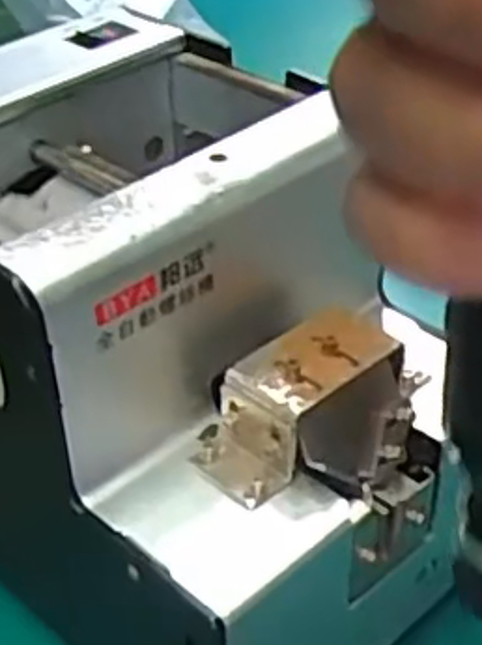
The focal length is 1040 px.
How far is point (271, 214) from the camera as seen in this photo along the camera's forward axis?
28.1cm

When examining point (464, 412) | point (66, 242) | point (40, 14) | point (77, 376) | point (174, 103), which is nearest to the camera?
point (464, 412)

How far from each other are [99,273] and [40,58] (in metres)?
0.113

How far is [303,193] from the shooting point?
0.285 metres

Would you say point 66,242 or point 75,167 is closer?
point 66,242

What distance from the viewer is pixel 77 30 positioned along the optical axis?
1.119 ft

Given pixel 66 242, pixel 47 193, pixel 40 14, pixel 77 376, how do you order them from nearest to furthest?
1. pixel 66 242
2. pixel 77 376
3. pixel 47 193
4. pixel 40 14

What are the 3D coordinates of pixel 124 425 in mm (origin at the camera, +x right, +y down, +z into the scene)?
(-32, 28, 287)

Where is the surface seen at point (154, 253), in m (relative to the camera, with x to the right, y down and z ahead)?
(-0.021, -0.016, 0.251)

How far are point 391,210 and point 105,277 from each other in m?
0.110

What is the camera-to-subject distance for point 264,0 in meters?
0.909

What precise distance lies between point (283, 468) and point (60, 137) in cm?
12.7

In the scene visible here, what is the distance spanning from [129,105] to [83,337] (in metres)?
0.100

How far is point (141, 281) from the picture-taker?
0.823ft

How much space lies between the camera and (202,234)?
26.1 cm

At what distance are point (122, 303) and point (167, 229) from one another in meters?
0.021

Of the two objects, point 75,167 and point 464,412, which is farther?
point 75,167

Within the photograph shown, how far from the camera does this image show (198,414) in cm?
29.1

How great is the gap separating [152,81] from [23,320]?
128mm

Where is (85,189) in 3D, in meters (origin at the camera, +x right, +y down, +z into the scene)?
(-0.046, -0.039, 0.313)

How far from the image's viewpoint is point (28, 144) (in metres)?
0.320

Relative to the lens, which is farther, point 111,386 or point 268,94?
point 268,94

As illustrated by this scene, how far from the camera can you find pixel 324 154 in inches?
11.09
